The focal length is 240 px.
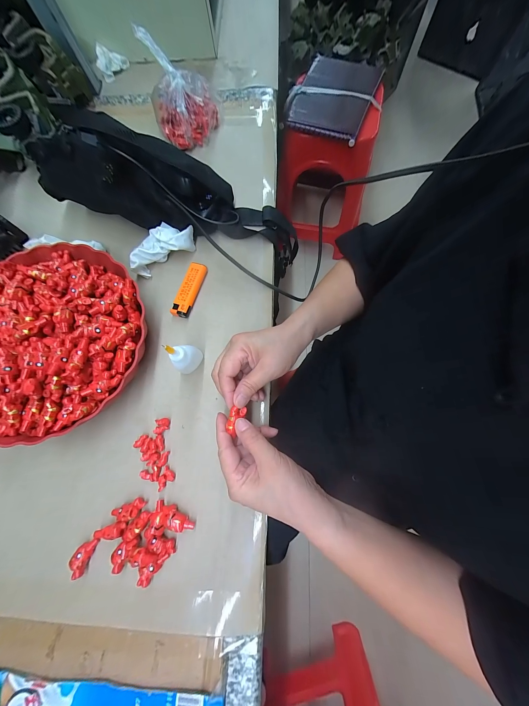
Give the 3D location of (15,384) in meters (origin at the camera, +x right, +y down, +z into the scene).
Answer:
(-0.263, 0.033, 0.248)

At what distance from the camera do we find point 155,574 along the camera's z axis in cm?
24.6

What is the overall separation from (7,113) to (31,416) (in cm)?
43.9

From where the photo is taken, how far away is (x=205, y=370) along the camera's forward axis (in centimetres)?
30.1

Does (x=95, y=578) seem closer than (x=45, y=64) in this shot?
Yes

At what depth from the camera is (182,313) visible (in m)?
0.311

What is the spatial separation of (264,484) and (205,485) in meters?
0.097

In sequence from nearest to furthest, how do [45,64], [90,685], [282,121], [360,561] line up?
[360,561] < [90,685] < [45,64] < [282,121]

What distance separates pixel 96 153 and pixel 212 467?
1.266 ft

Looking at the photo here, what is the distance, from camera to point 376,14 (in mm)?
847

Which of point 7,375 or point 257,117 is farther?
point 257,117

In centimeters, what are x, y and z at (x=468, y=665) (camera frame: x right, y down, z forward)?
(16.5, 25.2, 19.0)

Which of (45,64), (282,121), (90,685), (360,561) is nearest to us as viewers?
(360,561)

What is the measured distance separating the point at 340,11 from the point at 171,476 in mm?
1615

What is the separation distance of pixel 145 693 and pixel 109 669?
0.140 feet

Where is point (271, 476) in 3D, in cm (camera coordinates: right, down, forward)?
(0.6, 11.3, 21.4)

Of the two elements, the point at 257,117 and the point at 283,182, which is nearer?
the point at 257,117

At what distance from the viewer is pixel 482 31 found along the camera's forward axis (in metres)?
1.346

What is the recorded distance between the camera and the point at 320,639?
0.782 m

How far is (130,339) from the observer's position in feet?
0.857

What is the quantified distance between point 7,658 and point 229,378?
36.4cm

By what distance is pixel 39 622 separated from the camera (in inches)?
9.74

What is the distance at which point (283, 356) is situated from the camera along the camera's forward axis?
25.1 centimetres
